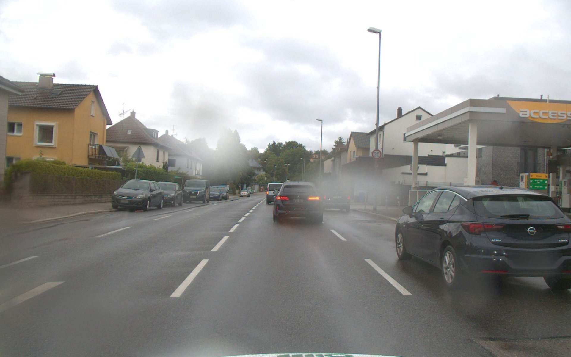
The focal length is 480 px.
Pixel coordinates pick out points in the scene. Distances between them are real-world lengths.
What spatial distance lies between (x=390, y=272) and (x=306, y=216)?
30.5 feet

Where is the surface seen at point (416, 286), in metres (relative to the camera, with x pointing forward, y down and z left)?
(7.11, 1.57, -1.87)

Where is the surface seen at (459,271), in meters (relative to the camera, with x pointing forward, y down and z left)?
(6.61, 1.25, -2.33)

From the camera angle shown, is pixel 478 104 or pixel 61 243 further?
pixel 478 104

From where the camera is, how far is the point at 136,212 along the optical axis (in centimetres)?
2206

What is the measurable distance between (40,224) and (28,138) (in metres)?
28.1

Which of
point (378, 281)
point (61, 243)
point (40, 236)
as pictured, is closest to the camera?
point (378, 281)

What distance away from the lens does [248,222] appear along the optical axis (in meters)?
17.5

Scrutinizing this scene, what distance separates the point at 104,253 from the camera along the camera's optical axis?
385 inches

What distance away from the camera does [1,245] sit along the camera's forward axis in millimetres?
10316

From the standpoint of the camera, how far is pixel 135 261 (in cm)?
892

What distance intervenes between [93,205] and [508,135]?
78.5 ft

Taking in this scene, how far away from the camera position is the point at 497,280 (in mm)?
5948

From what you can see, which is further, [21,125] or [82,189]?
[21,125]

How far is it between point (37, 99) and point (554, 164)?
131 feet

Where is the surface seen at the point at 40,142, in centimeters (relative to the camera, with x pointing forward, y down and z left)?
(3943, -257, 2052)

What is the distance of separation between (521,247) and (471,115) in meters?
17.4

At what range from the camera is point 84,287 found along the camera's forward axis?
6573 millimetres

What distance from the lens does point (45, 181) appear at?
2212 centimetres

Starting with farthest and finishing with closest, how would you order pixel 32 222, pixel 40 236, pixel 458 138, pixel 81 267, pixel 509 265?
pixel 458 138, pixel 32 222, pixel 40 236, pixel 81 267, pixel 509 265

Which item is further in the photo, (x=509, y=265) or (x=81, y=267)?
(x=81, y=267)

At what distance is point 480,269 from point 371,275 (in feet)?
7.24

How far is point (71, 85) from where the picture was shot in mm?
43304
